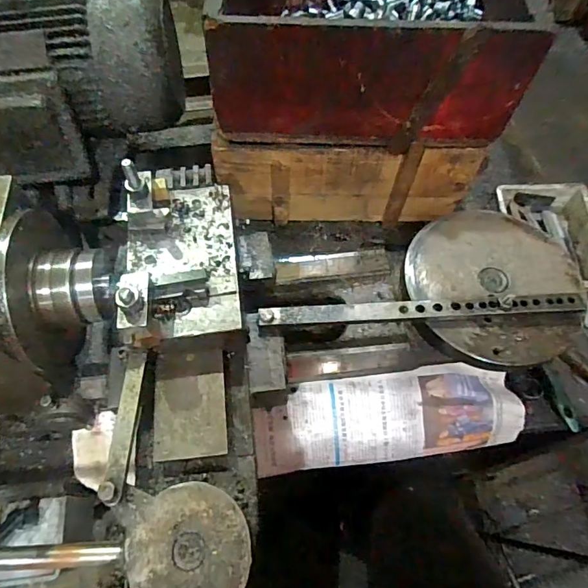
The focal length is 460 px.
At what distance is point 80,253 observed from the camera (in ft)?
1.35

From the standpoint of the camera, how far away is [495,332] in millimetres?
494

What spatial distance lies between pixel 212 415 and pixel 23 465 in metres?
0.32

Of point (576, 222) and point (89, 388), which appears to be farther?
point (576, 222)

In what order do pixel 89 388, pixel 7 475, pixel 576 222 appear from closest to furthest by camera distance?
pixel 89 388
pixel 7 475
pixel 576 222

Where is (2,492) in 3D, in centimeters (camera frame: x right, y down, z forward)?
(-36.9, 25.1, 56.3)

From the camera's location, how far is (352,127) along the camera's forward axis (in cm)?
55.7

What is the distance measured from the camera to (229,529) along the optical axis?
1.233ft

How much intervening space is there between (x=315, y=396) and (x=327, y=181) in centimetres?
29.2

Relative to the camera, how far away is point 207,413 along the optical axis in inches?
17.01

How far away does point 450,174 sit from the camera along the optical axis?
0.63m

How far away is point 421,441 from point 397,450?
0.03m

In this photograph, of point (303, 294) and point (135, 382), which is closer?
point (135, 382)

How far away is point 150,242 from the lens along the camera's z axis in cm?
47.2

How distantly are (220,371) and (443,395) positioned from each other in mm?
278

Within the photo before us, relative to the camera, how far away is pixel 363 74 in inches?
19.50

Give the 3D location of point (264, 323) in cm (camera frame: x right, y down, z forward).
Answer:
(-3.1, 3.1, 47.9)

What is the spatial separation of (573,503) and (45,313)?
4.488 ft

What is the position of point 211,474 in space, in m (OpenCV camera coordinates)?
(-0.076, 0.165, 0.420)

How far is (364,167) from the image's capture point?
0.61 meters

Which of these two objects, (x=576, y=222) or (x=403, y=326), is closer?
(x=403, y=326)

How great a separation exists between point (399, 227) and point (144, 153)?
48.6cm

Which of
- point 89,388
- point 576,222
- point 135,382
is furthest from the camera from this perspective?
point 576,222
